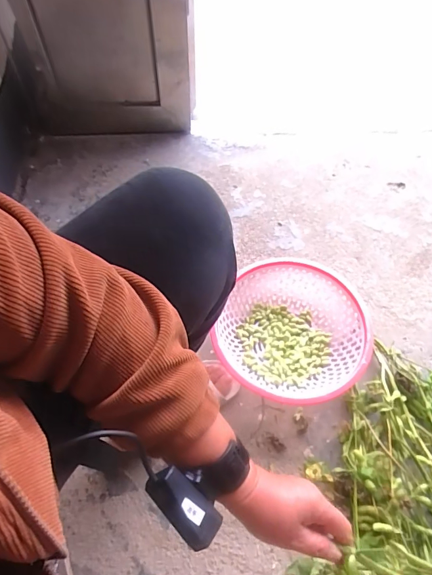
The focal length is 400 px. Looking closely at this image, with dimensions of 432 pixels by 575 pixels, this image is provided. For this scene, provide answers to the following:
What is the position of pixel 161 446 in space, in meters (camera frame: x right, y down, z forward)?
(-0.048, 0.140, 0.346)

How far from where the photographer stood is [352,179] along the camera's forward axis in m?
1.011

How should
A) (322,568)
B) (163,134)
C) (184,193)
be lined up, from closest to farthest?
(184,193), (322,568), (163,134)

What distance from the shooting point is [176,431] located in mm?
339

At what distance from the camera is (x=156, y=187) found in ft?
1.314

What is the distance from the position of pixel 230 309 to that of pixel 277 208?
31.6 cm

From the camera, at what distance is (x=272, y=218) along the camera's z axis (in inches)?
37.49

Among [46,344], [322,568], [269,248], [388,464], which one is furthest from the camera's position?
[269,248]

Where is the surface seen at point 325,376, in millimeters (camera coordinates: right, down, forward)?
(205, 168, 748)

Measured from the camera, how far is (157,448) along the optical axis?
0.346 meters

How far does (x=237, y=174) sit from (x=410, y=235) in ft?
1.411

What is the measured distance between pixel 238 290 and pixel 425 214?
0.515 m

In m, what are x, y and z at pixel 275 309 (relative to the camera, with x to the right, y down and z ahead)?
(0.120, 0.046, 0.823)

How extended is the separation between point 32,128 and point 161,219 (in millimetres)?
840

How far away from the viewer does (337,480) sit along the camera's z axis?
65.0 centimetres

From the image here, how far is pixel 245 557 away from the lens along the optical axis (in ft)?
2.017

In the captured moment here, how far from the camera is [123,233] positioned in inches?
15.46

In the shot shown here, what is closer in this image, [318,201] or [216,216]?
[216,216]

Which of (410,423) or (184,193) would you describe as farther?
(410,423)

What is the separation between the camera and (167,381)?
33.7 centimetres

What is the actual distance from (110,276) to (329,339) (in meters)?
0.571

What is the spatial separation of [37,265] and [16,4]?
3.423 feet
